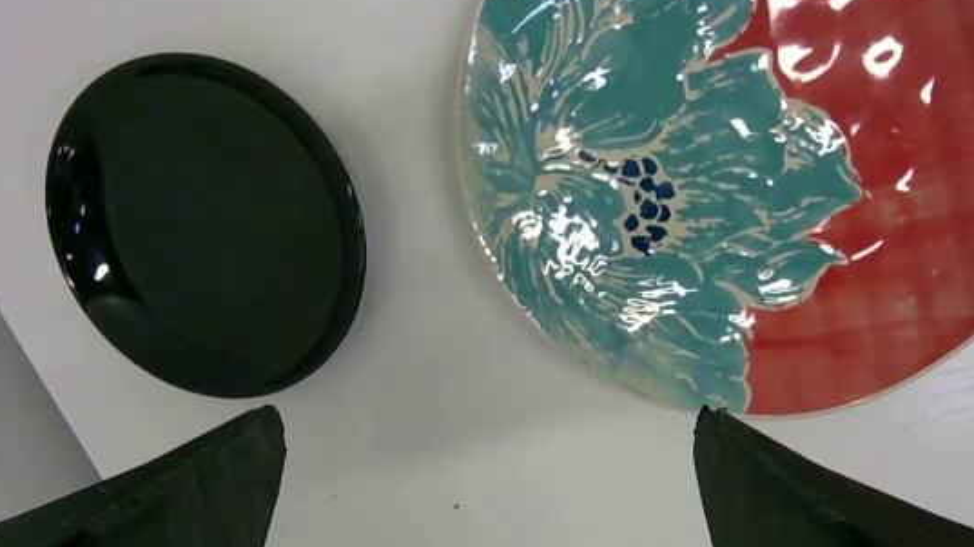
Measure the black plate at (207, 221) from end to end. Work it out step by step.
Actual span ≈ 14.8 cm
Opposite edges: (105, 74), (306, 374)
Span in pixels = √((306 − 105)² + (374 − 74)²) = 361 px
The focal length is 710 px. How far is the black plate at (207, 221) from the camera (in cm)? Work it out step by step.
Depth = focal length × actual span / span in pixels = 710 × 14.8 / 361 = 29.1 cm
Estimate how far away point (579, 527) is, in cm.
33.8
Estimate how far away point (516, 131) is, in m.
0.268
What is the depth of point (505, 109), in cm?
26.5
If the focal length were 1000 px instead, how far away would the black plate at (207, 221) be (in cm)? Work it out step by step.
Depth = focal length × actual span / span in pixels = 1000 × 14.8 / 361 = 41.0 cm
